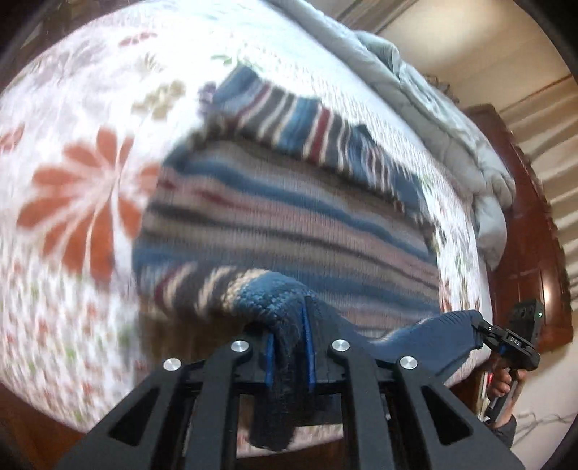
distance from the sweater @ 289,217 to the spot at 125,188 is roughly 170 mm
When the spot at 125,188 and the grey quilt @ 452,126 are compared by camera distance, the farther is the grey quilt @ 452,126.
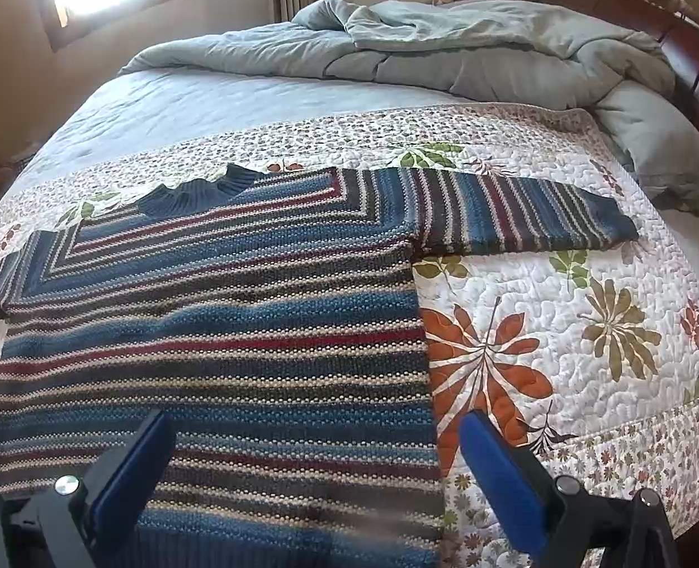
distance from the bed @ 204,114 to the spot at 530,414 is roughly 875 mm
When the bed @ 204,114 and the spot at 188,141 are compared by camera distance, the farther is the bed @ 204,114.
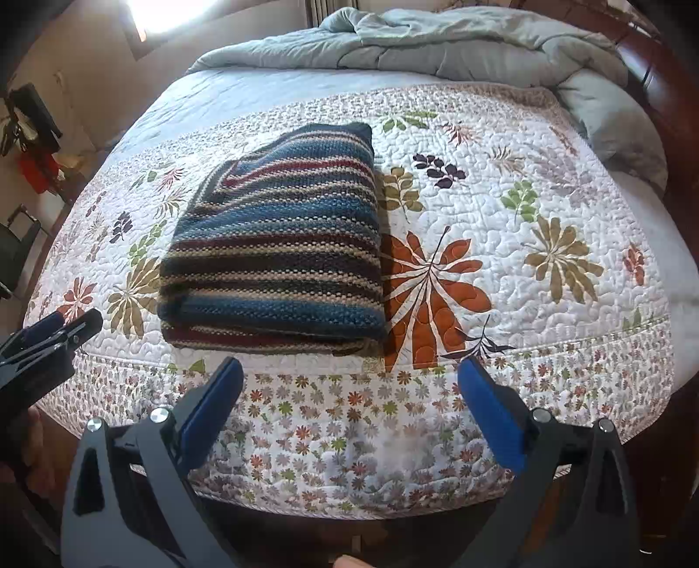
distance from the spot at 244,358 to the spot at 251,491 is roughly 146 mm
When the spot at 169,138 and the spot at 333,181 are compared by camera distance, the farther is the spot at 169,138.
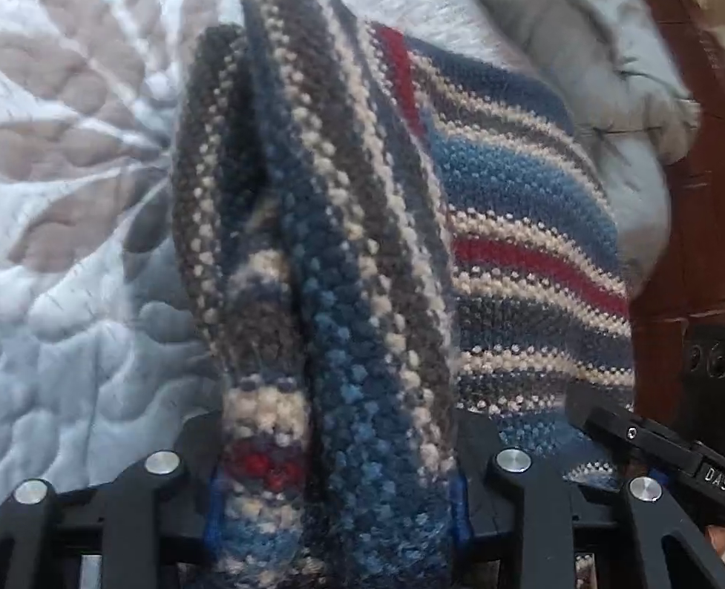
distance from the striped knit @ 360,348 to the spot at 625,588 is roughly 66 mm
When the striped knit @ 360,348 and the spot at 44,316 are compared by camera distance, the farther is the spot at 44,316.
